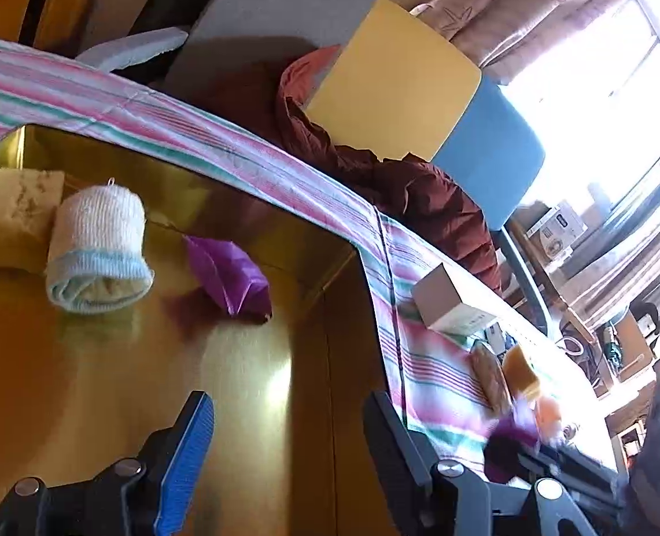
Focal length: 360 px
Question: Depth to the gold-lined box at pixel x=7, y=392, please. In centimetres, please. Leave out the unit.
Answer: 10.7

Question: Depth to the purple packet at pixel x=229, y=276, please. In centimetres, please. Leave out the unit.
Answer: 18.9

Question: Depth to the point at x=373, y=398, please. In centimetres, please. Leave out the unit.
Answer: 10.8

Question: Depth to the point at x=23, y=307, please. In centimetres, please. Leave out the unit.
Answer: 13.8

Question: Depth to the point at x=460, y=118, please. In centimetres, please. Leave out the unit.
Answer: 92.9

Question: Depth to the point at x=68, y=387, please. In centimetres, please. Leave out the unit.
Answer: 13.1

